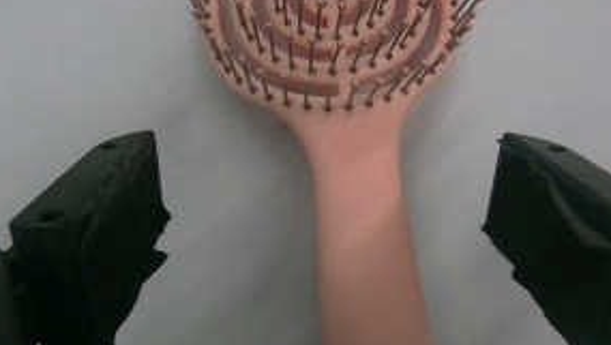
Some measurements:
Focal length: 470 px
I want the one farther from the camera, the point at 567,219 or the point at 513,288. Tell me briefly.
Probably the point at 513,288.
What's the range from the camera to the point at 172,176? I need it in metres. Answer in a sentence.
Its depth is about 0.131 metres.
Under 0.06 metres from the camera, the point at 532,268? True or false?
False
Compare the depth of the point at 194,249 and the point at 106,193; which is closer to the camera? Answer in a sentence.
It looks like the point at 106,193 is nearer.
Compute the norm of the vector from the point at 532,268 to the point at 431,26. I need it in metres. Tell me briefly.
About 0.059 metres, straight-line.
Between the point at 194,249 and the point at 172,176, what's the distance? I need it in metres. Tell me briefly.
About 0.021 metres.
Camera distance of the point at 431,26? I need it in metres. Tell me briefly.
0.111 metres from the camera.
